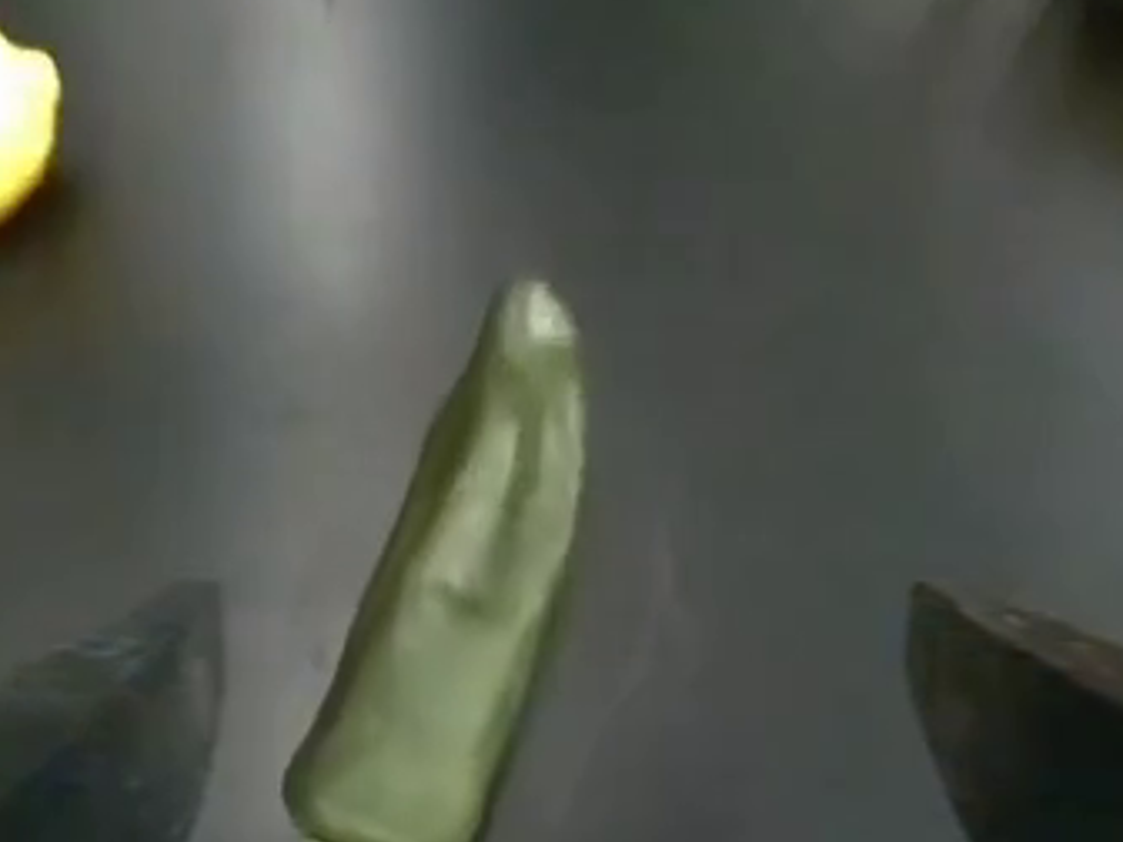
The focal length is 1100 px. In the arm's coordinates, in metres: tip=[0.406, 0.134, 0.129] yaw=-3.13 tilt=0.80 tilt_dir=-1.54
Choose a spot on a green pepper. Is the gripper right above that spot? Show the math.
Green pepper: at (399, 763)
Going straight down, the gripper lands at: (552, 814)
Error right in the image ≈ -0.029 m
Error up in the image ≈ 0.003 m
Image right, in the arm's axes = (cos(yaw), sin(yaw)) = (cos(-3.13), sin(-3.13)) = (-1.000, -0.012)
Image up, in the arm's axes = (-sin(yaw), cos(yaw)) = (0.012, -1.000)
Move = error right × image right + error up × image up = -0.029 × (-1.000, -0.012) + 0.003 × (0.012, -1.000) = (0.029, -0.003) m
Goal = tip + move = (0.406, 0.134) + (0.029, -0.003) = (0.435, 0.131) m
Distance to move = √(0.029² + (-0.003)²) = 0.029 m
Lined up (within 0.02 m)? 0.029 ≥ 0.02, so no
